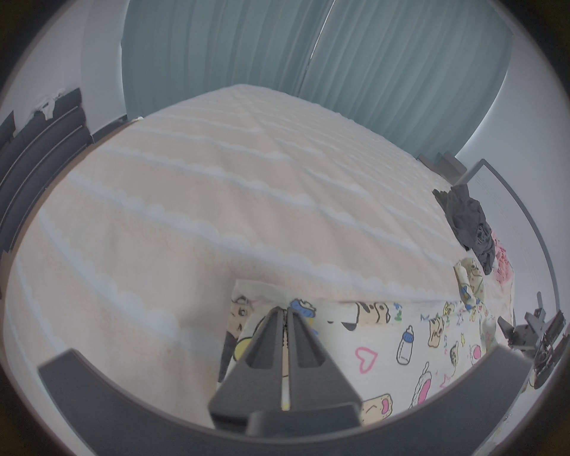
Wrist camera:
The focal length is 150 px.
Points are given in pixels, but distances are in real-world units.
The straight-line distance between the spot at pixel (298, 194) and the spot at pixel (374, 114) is 1.331 meters.
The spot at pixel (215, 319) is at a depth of 0.088 meters.
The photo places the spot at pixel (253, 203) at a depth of 0.155 meters.
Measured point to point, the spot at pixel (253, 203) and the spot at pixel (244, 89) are 0.770 meters apart.
